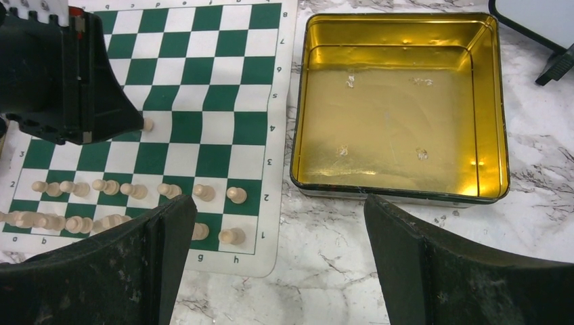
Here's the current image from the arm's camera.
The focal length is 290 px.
What is the remaining forward travel for the fingers to reach the board located at (200, 52)? Measure in cm. Answer: Around 24.9 cm
Measure how far the gold tin located at (399, 139) is from the gripper's fingertips. Measure in cm. Answer: Around 18.8 cm
The board located at (200, 52) right of the gripper? Write 1 for yes and 0 for no. Answer: 0
